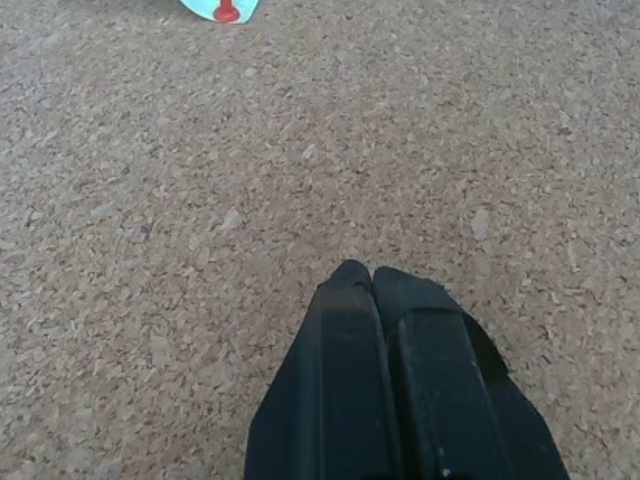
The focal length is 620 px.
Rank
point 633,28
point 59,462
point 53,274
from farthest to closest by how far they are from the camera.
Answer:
point 633,28
point 53,274
point 59,462

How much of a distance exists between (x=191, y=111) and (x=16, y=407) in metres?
0.079

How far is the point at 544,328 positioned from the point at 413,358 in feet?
0.140

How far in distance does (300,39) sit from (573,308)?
0.339 feet

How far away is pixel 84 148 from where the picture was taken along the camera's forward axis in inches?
5.57

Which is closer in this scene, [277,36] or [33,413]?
[33,413]

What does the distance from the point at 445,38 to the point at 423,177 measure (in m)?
0.055

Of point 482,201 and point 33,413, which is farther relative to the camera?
point 482,201

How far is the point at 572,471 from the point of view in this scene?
87mm

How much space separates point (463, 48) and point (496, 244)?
0.067 meters

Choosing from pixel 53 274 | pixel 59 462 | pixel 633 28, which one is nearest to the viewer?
pixel 59 462

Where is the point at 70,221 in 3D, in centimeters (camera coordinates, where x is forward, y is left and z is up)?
(12.6, 5.2, 0.4)

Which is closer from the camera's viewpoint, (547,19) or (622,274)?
(622,274)

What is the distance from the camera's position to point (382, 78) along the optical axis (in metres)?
0.152

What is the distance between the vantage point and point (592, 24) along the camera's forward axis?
163 mm

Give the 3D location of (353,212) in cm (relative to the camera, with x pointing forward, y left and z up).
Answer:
(12.3, -0.7, 0.6)

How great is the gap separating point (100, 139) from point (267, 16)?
2.54 inches

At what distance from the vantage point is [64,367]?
0.104 meters

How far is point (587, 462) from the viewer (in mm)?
88

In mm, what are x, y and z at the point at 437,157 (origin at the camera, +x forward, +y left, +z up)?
(132, -25, 18)

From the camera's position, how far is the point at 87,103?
153 millimetres

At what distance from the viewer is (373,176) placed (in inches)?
5.10

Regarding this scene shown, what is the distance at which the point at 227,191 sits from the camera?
0.129 meters
